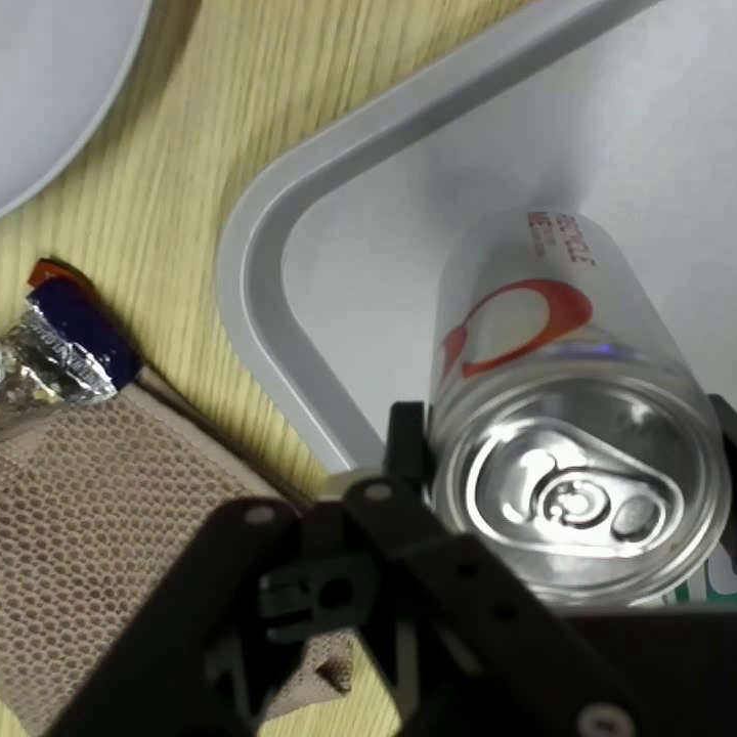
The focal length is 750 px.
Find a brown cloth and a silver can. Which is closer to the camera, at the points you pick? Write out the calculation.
Brown cloth: at (73, 510), depth ≈ 30.0 cm
Silver can: at (582, 477), depth ≈ 14.1 cm
Compare the depths: 14.1 < 30.0
Closer: silver can
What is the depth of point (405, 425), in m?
0.155
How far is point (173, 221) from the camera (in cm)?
26.2
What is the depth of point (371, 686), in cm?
37.3
